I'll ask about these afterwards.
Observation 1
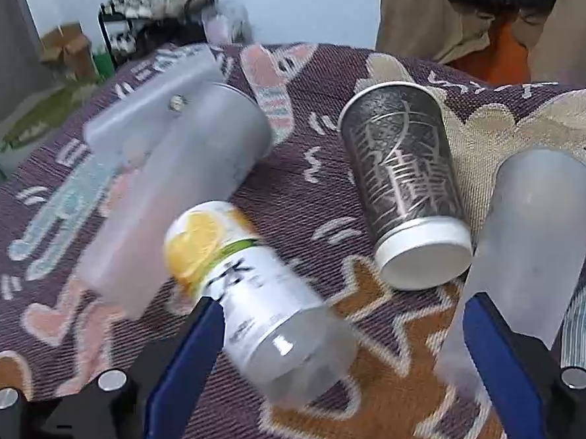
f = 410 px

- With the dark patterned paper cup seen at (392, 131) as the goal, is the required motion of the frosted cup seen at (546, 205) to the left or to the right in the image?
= left
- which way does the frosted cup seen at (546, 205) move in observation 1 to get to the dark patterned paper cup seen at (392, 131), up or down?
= up
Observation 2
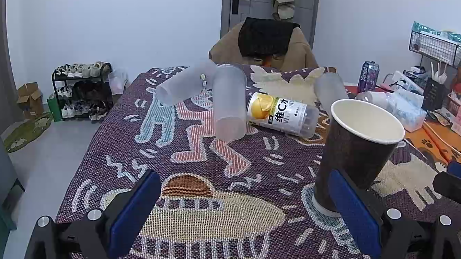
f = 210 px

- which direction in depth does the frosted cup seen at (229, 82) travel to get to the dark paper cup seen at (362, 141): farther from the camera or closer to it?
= closer
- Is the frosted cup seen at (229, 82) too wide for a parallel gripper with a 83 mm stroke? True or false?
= false
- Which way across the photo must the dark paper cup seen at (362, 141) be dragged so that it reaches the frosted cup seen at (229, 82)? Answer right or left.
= left
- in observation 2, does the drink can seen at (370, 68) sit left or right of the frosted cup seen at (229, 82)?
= right
